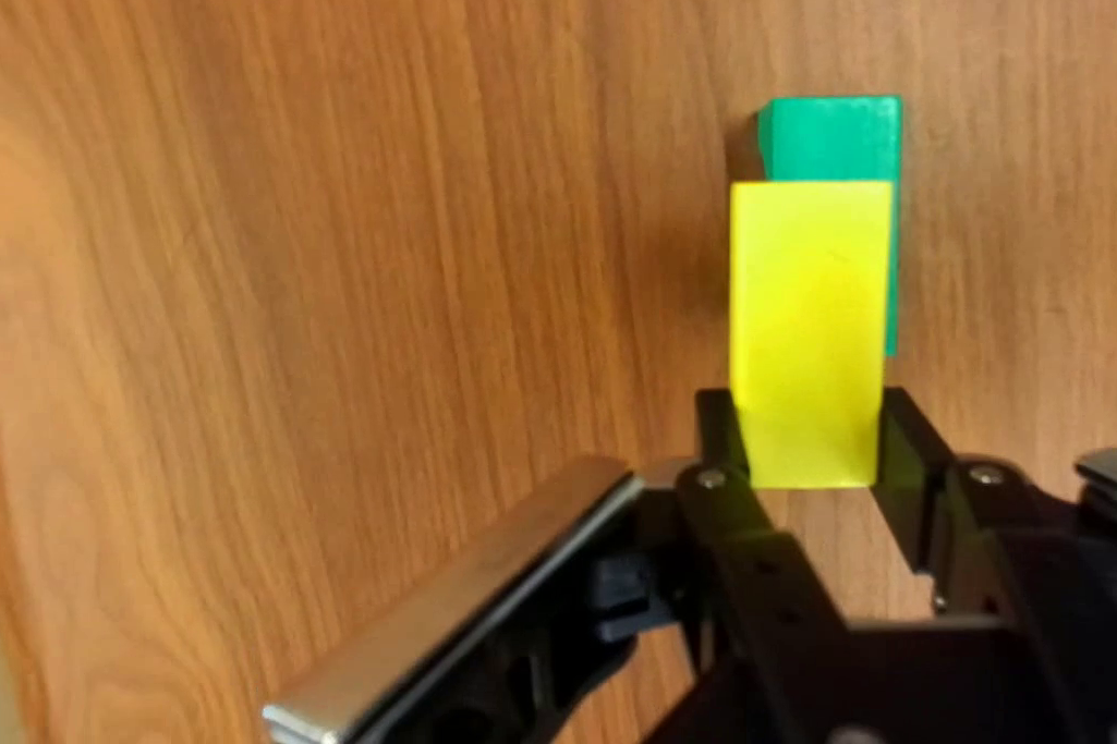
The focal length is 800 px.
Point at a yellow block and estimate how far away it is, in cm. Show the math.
Location: (810, 228)
Edge pixels: (809, 487), (812, 182)
Size in pixels = √((812 - 809)² + (487 - 182)²) = 305 px
Real size ≈ 5.9 cm
Depth = focal length · real size / size in pixels = 800 · 5.9 / 305 = 15.5 cm
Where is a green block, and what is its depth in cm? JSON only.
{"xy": [829, 137], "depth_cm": 17.6}
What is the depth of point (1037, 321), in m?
0.223
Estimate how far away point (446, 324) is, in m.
0.215
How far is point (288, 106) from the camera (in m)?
0.203
